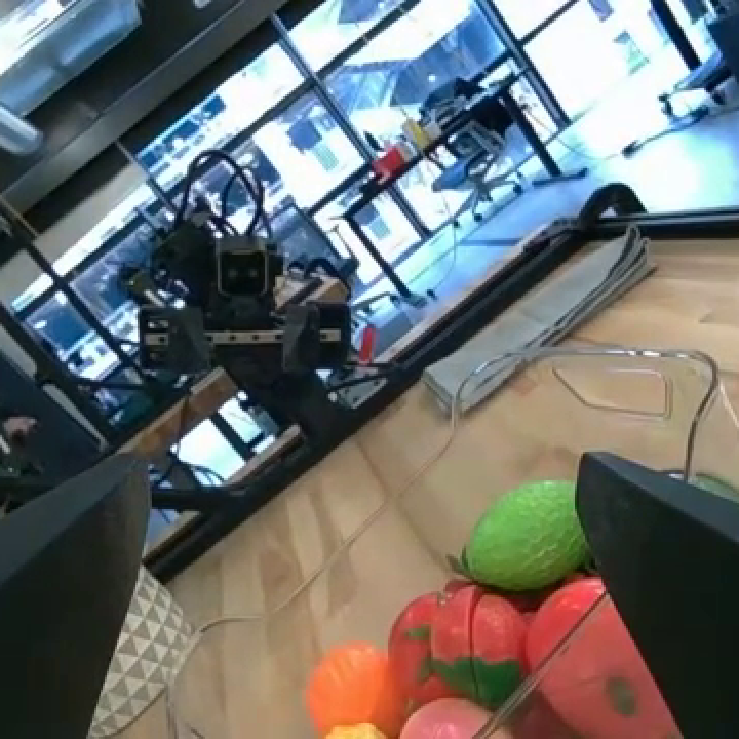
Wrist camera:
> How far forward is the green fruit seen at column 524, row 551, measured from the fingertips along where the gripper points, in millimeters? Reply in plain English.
To be level with the green fruit seen at column 524, row 551, the gripper must still advance 163 mm.
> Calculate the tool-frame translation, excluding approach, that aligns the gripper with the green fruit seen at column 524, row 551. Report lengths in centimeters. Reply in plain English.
Aligning the claw with the green fruit seen at column 524, row 551 in the gripper's frame takes 8.4 cm to the right and 13.2 cm down.
